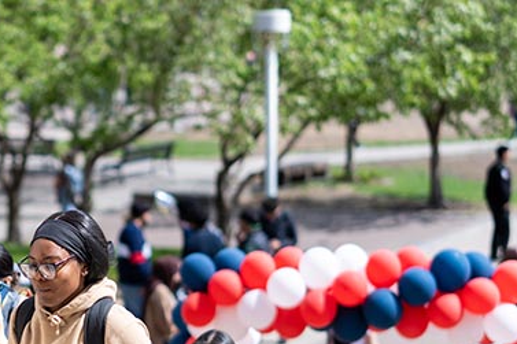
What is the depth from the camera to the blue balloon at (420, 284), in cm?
944.5
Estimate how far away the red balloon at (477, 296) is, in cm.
936.7
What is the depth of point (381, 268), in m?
9.625
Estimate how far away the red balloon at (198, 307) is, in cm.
1025.0
